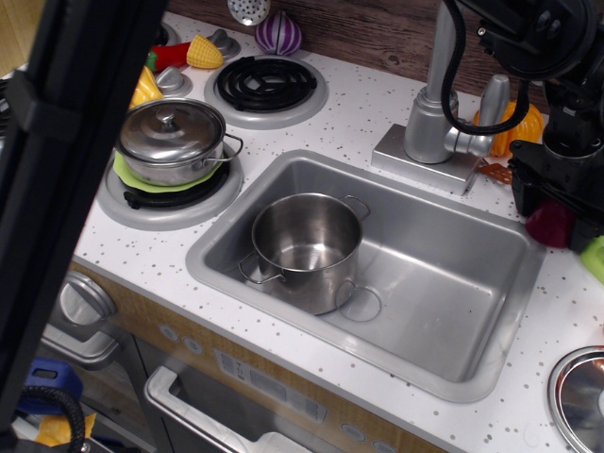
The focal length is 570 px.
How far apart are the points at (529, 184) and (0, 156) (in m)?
0.403
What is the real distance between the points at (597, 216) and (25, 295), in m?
0.391
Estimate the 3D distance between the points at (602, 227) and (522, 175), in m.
0.071
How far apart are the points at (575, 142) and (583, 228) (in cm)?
7.8
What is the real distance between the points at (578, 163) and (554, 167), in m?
0.024
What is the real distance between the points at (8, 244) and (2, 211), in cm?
0.9
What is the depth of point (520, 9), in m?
0.245
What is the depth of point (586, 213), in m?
0.427
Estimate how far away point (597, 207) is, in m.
0.419
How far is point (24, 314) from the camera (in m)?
0.166
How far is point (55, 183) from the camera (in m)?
0.148
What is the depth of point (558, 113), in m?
0.379
